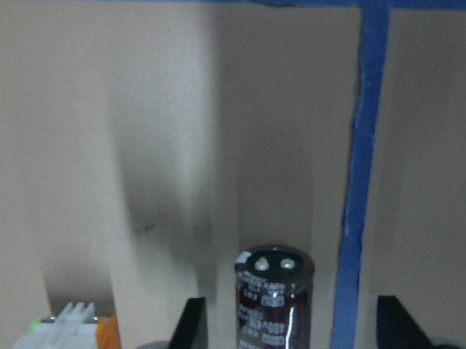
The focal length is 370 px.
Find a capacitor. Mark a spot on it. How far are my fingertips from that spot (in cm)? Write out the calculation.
Where the fingertips would meet: at (289, 313), depth ≈ 16.0 cm
Capacitor: at (275, 274), depth ≈ 13.8 cm
Ahead = object depth - fingertip depth = 13.8 - 16.0 = -2.2 cm
Right of the fingertips ≈ -0.7 cm
Down from the fingertips ≈ -2.3 cm
Distance = √(ahead² + right² + down²) = √((-2.2)² + (-0.7)² + (-2.3)²) = 3.3 cm
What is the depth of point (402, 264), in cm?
15.9
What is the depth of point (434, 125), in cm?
14.0
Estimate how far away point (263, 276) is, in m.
0.136
